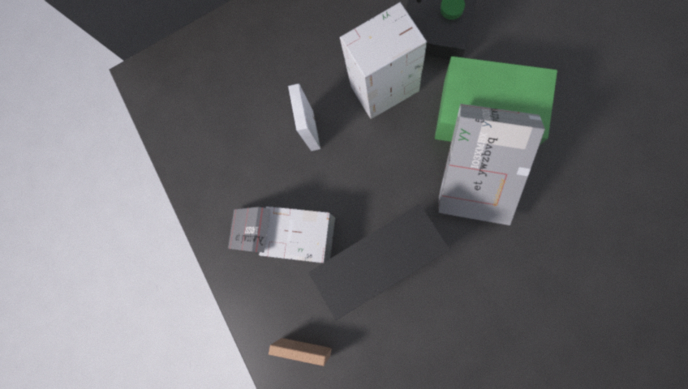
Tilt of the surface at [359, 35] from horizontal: 0°
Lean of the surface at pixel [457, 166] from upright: 47°
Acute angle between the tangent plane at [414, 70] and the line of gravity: 0°
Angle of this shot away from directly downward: 11°
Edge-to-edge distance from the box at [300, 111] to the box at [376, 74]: 0.061 m
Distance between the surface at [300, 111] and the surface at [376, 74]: 0.096 m
